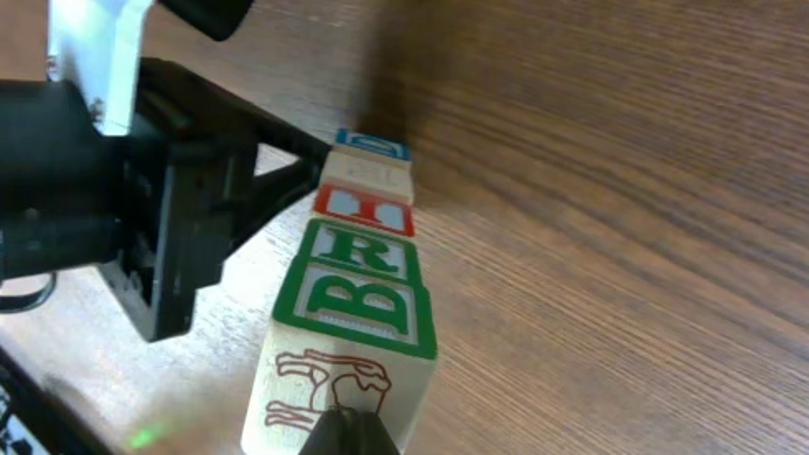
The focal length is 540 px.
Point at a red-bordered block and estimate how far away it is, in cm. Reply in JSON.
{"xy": [343, 203], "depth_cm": 15.4}
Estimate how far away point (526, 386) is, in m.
0.217
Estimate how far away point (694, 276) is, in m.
0.177
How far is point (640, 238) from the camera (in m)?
0.183
